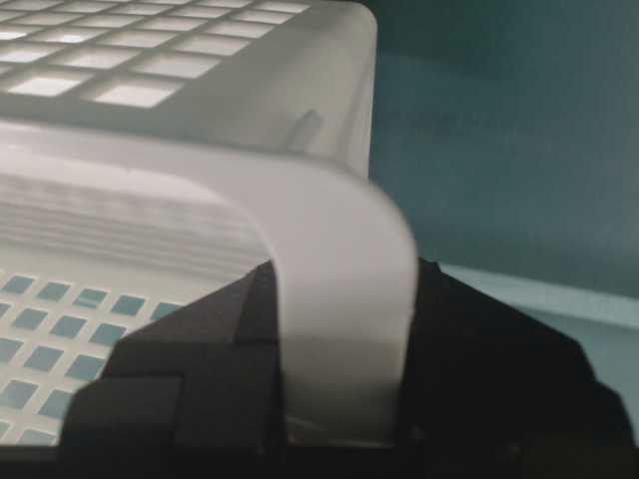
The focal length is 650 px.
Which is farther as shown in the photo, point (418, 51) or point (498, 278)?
point (498, 278)

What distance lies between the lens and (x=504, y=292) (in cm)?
21.8

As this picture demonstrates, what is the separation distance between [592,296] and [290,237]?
0.159 metres

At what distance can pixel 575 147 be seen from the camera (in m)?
0.181

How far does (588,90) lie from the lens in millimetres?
171

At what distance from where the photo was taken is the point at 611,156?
18.0 cm

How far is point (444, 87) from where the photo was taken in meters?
0.180

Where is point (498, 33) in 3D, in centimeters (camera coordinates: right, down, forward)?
(4.7, -5.6, 16.8)

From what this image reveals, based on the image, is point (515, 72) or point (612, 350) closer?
point (515, 72)

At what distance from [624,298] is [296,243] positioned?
162mm

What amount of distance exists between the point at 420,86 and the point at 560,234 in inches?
2.49

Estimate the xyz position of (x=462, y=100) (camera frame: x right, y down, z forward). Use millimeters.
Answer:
(41, -41, 181)

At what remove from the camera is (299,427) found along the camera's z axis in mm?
101

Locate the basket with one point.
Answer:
(201,111)

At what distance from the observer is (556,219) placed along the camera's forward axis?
0.641 feet

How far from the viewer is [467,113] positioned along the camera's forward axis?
0.183 meters

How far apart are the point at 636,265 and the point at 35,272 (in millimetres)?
207
